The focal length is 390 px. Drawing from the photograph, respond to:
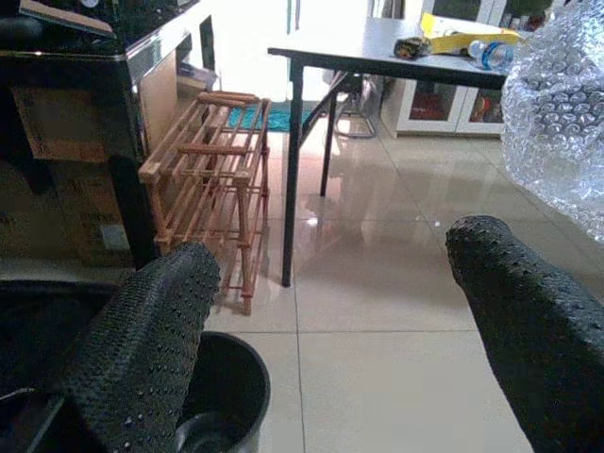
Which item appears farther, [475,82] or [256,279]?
[256,279]

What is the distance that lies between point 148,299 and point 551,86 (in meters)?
0.284

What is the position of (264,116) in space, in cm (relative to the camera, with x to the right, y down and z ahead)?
(-11.5, -31.1, 109.8)

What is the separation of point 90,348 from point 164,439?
0.072ft

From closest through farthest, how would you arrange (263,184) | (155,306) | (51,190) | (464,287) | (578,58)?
1. (155,306)
2. (464,287)
3. (578,58)
4. (51,190)
5. (263,184)

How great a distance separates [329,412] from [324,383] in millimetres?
67

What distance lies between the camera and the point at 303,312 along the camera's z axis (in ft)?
3.346

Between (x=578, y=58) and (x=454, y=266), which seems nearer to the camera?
(x=454, y=266)

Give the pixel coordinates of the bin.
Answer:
(222, 396)

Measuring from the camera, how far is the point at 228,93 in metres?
1.113

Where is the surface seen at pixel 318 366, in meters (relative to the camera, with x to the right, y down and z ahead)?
(0.031, 0.330, 0.897)

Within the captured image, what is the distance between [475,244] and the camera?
0.088 meters

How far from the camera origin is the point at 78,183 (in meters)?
0.908

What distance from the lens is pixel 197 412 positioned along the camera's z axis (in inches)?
29.67

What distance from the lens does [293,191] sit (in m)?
0.920

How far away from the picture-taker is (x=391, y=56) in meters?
0.745

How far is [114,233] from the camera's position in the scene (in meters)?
1.014

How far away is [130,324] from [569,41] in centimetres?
31.1
